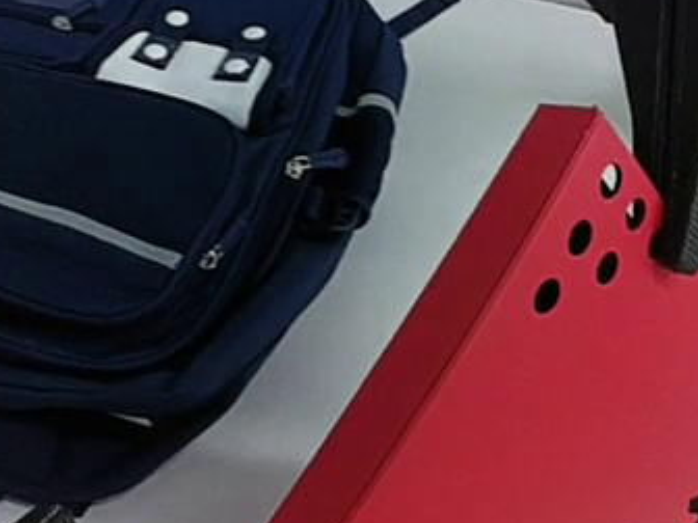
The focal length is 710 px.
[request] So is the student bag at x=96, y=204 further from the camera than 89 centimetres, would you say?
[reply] No.
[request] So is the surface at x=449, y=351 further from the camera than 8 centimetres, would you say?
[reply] Yes.
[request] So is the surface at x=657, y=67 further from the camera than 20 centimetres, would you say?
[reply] No.
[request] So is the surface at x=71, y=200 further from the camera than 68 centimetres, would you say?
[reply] No.
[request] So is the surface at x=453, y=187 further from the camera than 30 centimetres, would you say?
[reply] Yes.
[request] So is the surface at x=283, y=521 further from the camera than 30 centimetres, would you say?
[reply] No.
